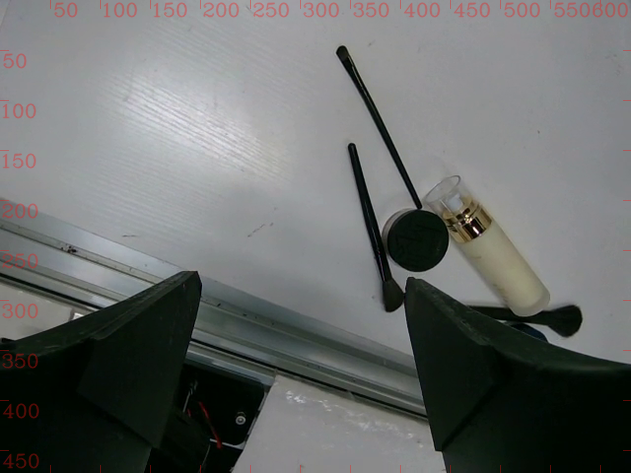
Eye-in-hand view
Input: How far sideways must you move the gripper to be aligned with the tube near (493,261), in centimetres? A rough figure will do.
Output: right: 18 centimeters
